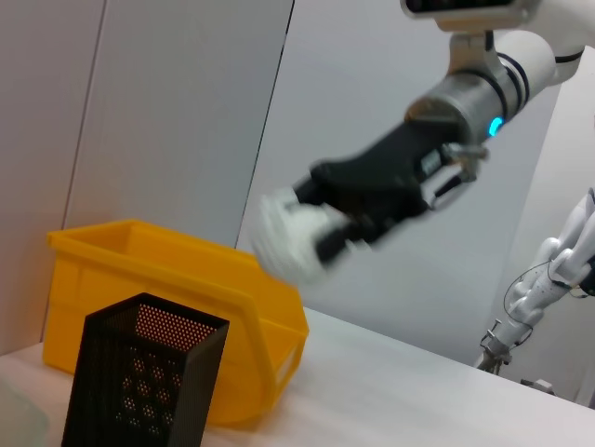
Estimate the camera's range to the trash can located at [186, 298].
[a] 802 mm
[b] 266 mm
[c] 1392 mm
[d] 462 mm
[d] 462 mm
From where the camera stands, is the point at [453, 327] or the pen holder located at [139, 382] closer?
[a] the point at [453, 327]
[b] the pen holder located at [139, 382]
[b] the pen holder located at [139, 382]
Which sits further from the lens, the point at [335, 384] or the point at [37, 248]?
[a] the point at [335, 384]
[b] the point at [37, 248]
[a] the point at [335, 384]
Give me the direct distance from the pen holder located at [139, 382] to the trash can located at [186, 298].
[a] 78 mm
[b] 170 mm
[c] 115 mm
[c] 115 mm
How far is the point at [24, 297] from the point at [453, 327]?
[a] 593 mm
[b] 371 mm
[a] 593 mm
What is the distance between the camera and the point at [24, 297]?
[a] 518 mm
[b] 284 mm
[a] 518 mm
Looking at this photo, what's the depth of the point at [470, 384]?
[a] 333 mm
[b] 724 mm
[b] 724 mm
